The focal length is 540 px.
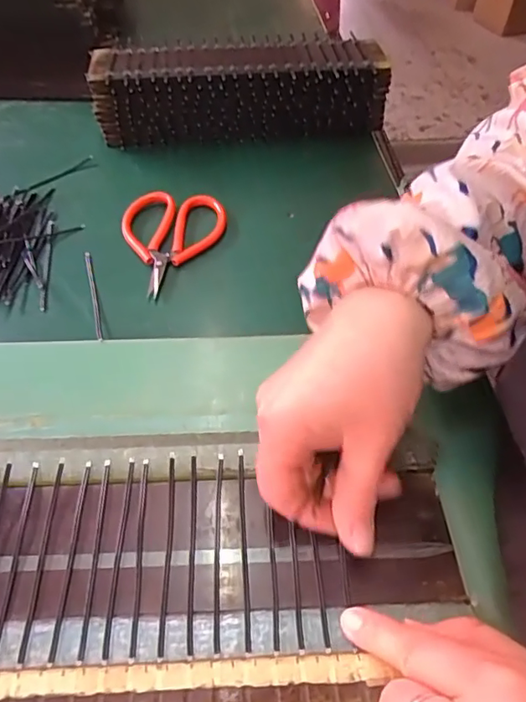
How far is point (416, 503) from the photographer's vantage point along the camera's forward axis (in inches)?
11.24

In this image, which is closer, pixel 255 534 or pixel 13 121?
pixel 255 534

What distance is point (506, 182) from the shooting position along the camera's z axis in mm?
293

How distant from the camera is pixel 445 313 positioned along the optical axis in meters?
0.25

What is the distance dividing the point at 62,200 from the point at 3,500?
0.28 meters

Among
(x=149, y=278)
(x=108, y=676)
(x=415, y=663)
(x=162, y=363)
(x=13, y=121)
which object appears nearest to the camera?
(x=415, y=663)

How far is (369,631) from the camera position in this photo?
0.23 m

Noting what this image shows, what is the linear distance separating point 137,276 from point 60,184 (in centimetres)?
15.1

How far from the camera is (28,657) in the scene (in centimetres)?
23.7

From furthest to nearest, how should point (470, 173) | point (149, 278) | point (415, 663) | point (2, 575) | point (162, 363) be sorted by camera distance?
point (149, 278) > point (162, 363) > point (470, 173) > point (2, 575) > point (415, 663)

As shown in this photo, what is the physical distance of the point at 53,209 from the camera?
458 millimetres

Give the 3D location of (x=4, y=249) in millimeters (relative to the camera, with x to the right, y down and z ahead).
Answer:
(-196, -77, 412)

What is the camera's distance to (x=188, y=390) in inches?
13.00

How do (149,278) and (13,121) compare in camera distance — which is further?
(13,121)

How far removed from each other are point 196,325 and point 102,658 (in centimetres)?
20.0

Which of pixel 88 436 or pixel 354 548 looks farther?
pixel 88 436

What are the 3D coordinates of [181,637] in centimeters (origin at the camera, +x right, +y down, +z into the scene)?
(-3.7, 12.8, 24.4)

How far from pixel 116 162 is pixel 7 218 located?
0.387 feet

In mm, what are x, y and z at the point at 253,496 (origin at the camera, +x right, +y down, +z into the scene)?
(-5, 77, 288)

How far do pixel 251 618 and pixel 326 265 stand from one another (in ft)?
0.56

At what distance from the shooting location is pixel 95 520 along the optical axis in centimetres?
27.9

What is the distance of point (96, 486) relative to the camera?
0.29 m

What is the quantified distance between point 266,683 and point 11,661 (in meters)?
0.11
